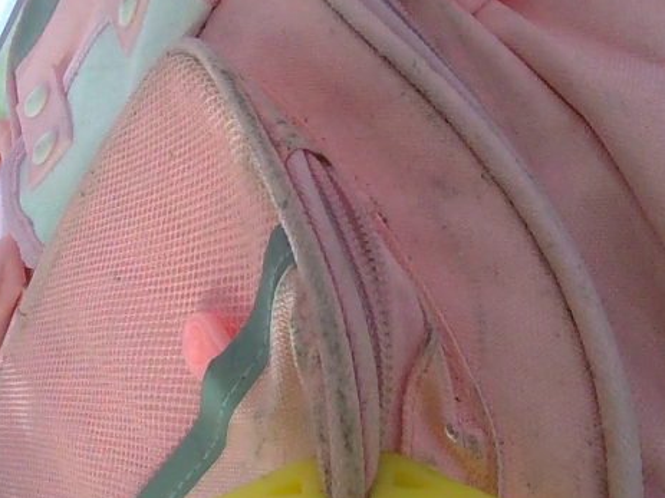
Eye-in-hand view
(1) Guess how far the surface at (x=484, y=79) is from the lens.
Solution: 152 millimeters
(2) ok so the surface at (x=529, y=187) and the surface at (x=460, y=29), which one is further away from the camera in this shot
Solution: the surface at (x=460, y=29)
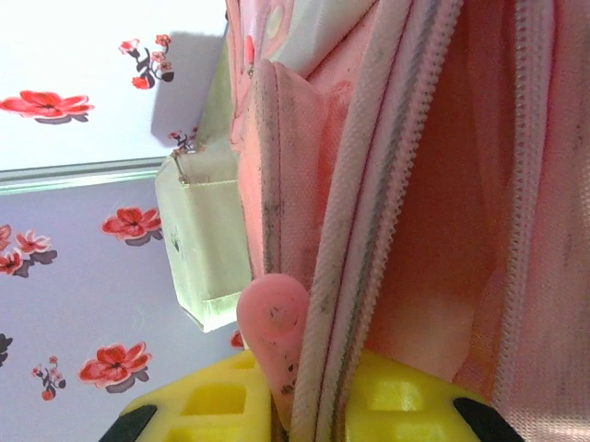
(3) Guess how far the surface at (x=298, y=331) is from the lens.
Solution: 68 millimeters
(4) ok so the surface at (x=431, y=239) and the surface at (x=19, y=102), which one is further away from the camera in this shot
Solution: the surface at (x=19, y=102)
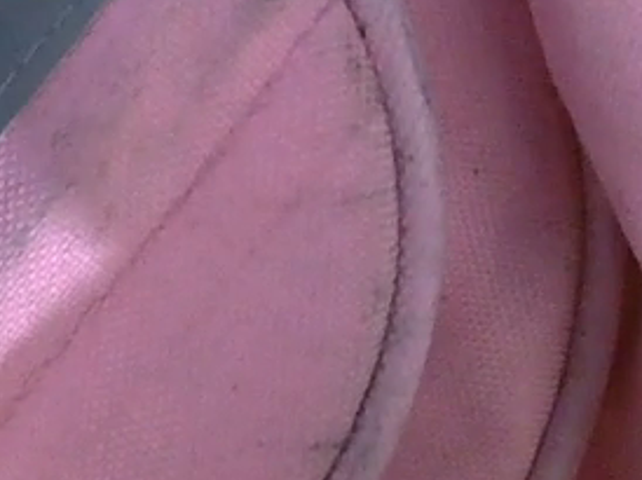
(5) Guess how far the surface at (x=582, y=258) is from the lens.
Solution: 107 millimeters
